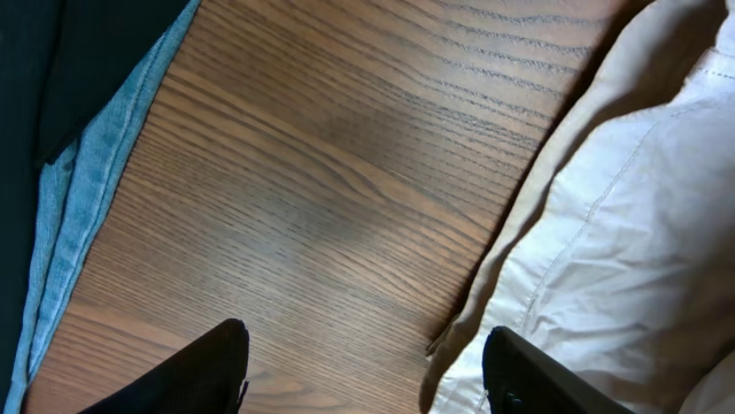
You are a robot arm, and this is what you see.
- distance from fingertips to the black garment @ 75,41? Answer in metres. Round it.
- 0.18 metres
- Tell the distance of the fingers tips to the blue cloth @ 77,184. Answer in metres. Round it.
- 0.19 metres
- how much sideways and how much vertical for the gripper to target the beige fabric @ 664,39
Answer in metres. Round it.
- right 0.14 metres; up 0.07 metres
